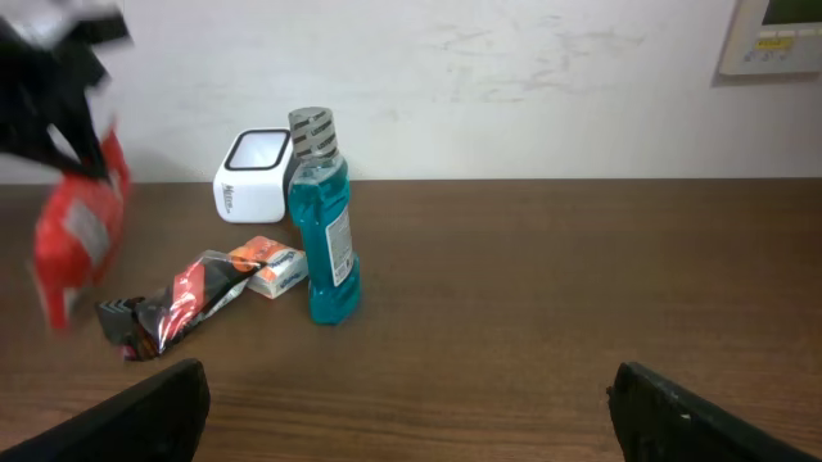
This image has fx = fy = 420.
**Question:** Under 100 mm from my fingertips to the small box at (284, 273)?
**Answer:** nope

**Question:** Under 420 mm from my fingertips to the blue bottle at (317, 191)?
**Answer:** yep

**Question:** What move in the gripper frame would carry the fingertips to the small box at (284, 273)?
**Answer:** left by 117 mm, down by 129 mm, forward by 265 mm

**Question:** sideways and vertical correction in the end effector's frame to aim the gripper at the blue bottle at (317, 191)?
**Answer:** left by 65 mm, down by 28 mm

